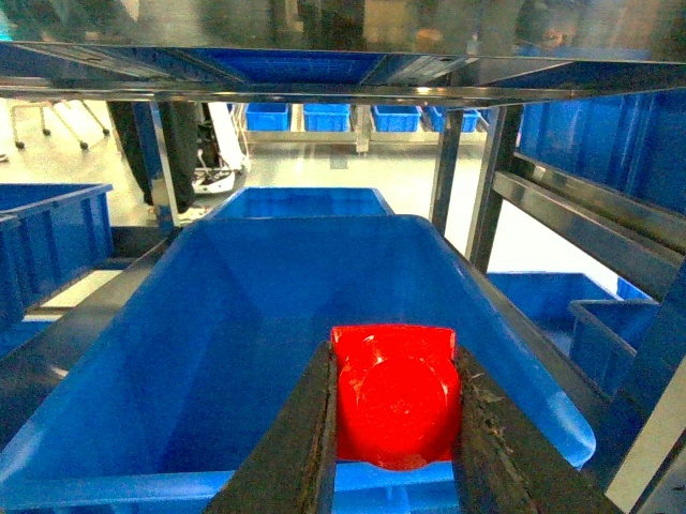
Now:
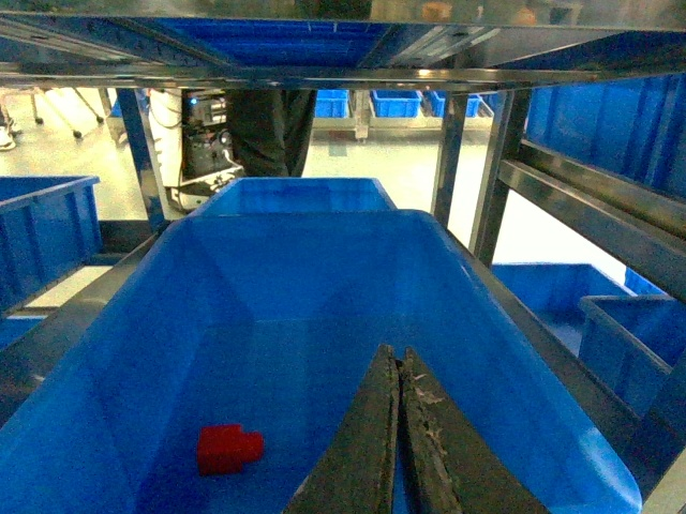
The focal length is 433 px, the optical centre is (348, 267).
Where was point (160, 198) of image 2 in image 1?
[170, 206]
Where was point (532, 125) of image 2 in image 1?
[524, 139]
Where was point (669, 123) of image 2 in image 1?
[646, 137]
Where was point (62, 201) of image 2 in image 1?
[78, 207]
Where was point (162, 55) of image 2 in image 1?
[186, 72]
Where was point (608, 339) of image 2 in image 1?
[595, 340]
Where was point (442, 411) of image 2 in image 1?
on the gripper
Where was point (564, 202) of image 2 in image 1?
[554, 211]
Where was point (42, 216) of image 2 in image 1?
[60, 221]
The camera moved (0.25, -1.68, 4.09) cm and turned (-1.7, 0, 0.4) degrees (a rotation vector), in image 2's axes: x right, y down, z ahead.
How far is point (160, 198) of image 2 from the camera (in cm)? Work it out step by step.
In image 1: (170, 206)
Lens distortion: small
Without the rotation = (170, 206) rotated by (1.7, 0, -0.4) degrees = (169, 194)
Shift in x = 169 - 160 = 9 px, too small to triangulate
Estimated depth ≈ 95.8 cm
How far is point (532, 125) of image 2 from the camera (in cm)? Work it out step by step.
In image 1: (524, 139)
Lens distortion: small
Without the rotation = (524, 139) rotated by (1.7, 0, -0.4) degrees = (525, 124)
Shift in x = 525 - 532 = -7 px, too small to triangulate
Estimated depth ≈ 91.9 cm
